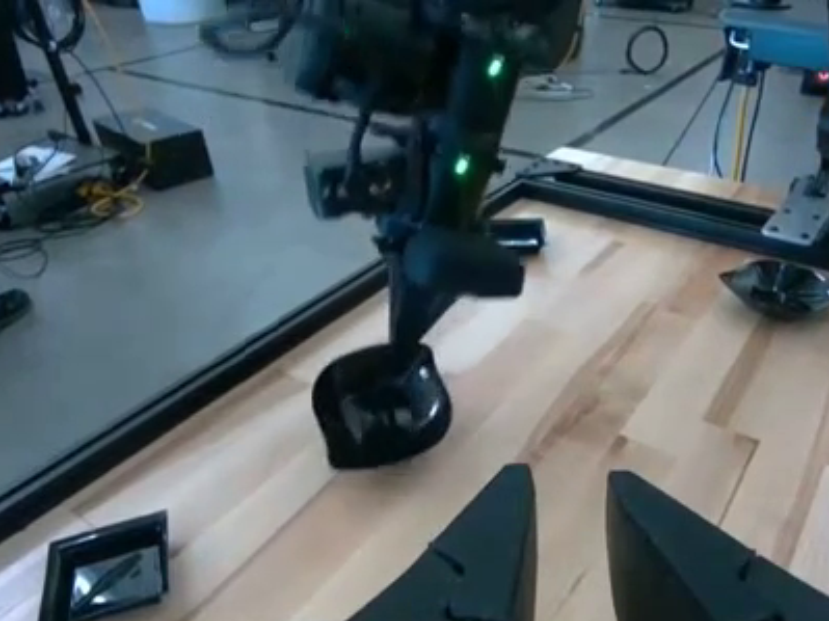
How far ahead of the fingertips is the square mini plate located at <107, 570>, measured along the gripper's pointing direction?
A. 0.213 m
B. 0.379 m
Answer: A. 0.213 m
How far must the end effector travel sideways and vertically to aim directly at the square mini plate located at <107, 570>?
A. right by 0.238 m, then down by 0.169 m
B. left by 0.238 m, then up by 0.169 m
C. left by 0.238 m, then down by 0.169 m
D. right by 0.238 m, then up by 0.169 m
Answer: C. left by 0.238 m, then down by 0.169 m
